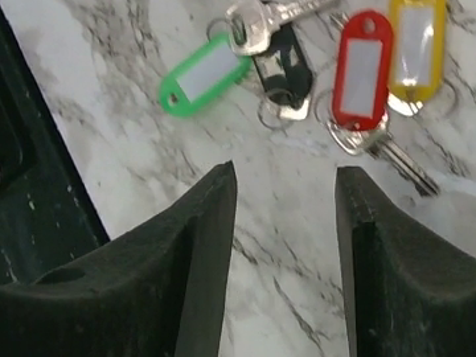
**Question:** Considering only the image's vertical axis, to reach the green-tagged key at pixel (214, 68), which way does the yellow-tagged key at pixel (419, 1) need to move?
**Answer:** down

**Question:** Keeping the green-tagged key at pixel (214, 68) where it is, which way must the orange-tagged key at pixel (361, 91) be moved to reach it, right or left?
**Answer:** left

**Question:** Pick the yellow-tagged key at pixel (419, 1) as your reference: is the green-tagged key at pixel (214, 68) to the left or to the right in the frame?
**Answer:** left

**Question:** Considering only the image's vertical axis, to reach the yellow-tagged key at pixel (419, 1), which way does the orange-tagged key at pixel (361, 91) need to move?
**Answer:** up

